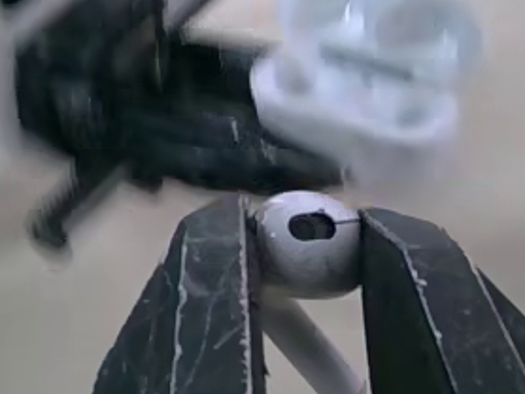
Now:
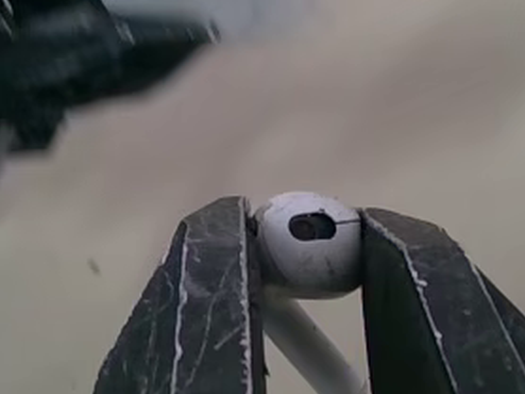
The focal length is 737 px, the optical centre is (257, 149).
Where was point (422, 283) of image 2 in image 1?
on the gripper
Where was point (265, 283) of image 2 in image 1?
on the gripper
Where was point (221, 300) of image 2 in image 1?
on the gripper
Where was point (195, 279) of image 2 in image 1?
on the gripper
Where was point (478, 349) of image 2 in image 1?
on the gripper
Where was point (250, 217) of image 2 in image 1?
on the gripper
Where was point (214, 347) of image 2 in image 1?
on the gripper
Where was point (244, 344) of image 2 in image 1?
on the gripper
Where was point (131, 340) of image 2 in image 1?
on the gripper
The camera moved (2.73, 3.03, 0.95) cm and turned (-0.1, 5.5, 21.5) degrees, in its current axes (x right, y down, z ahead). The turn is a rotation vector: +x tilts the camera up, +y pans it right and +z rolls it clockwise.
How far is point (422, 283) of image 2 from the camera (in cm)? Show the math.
Same point in image 1: it moves with the camera, so can't triangulate
Depth by eye ≈ 7.4 cm
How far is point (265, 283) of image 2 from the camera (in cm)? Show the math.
Same point in image 1: it moves with the camera, so can't triangulate
Depth by eye ≈ 9.4 cm
